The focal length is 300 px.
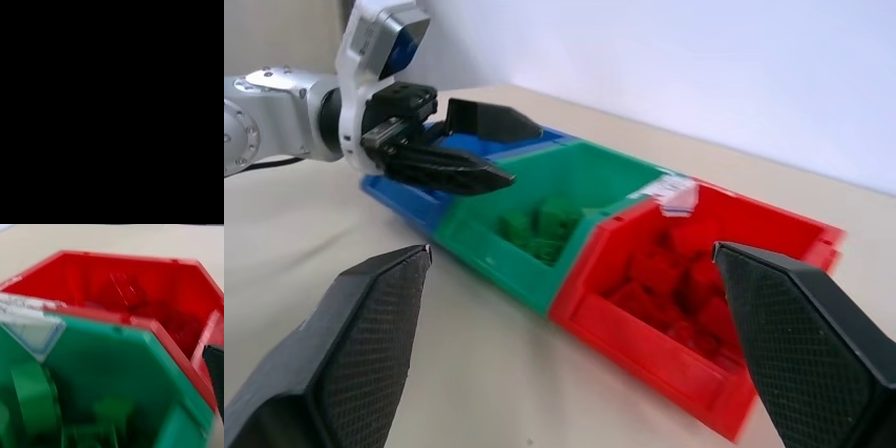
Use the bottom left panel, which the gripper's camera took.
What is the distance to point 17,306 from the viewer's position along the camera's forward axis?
0.202 meters

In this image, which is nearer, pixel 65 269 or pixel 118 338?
pixel 118 338

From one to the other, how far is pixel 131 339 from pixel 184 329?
11.2 cm

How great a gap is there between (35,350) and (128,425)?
7.7cm

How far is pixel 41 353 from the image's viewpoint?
0.197m

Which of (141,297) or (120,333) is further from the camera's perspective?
(141,297)

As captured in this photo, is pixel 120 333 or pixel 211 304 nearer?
pixel 120 333

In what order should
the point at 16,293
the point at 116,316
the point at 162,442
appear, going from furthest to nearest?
the point at 16,293
the point at 116,316
the point at 162,442

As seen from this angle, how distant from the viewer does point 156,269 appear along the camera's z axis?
0.899 ft

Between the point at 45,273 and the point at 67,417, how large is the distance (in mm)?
147

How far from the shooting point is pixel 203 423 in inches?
6.15

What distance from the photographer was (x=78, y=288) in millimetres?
318

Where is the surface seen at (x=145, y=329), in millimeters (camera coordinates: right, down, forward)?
(17, -4, 164)

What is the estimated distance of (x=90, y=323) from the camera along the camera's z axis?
175mm

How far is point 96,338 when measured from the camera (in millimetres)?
174

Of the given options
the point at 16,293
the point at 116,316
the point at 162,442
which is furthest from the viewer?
the point at 16,293

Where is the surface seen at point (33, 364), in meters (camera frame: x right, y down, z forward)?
(-0.053, 0.019, 0.199)

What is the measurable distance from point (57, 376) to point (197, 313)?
138 mm

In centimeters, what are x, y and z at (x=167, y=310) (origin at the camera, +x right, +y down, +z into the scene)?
(4.9, -2.3, 27.8)

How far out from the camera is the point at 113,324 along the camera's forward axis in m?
0.171

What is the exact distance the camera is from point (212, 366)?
0.333ft

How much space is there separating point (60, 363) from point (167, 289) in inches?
5.13

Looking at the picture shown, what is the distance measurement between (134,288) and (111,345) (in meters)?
0.129
